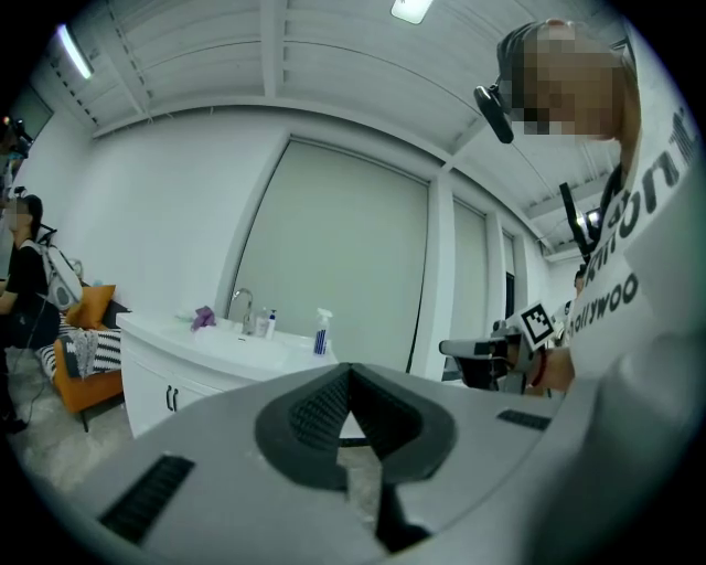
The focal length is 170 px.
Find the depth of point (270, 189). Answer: Approximately 46.9 in.
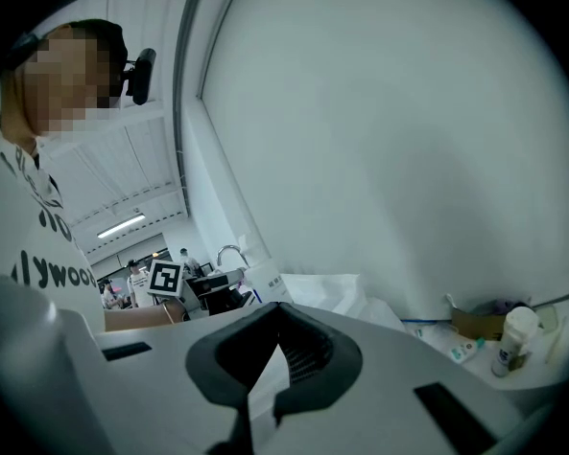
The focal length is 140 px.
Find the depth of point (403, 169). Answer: Approximately 11.5 in.
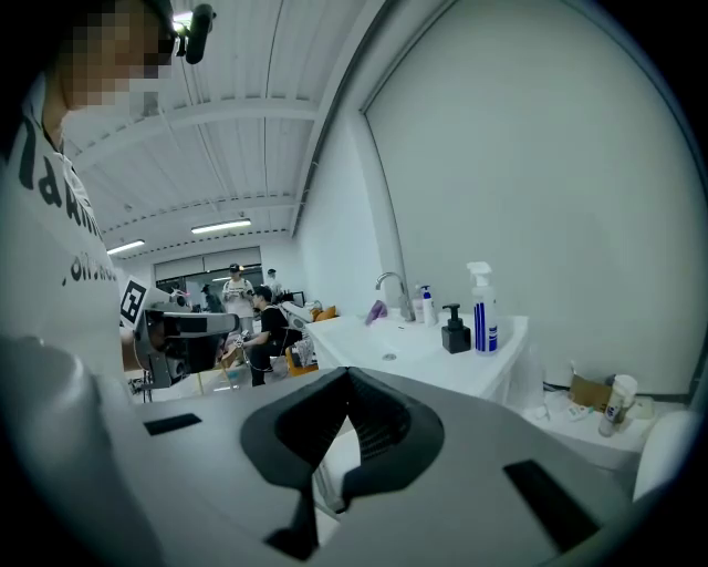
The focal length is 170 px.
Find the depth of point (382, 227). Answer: Approximately 41.8 in.
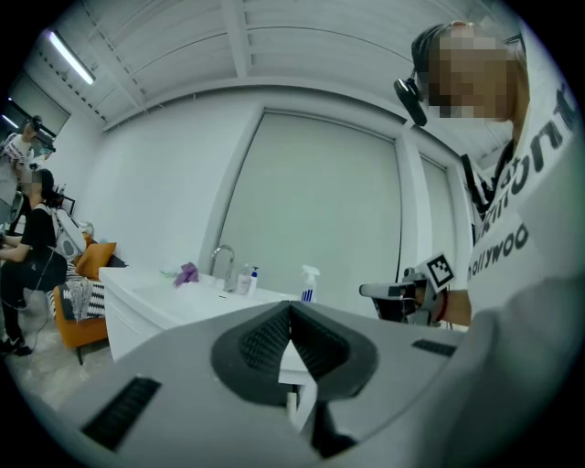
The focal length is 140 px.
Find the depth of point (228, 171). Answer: Approximately 36.7 in.
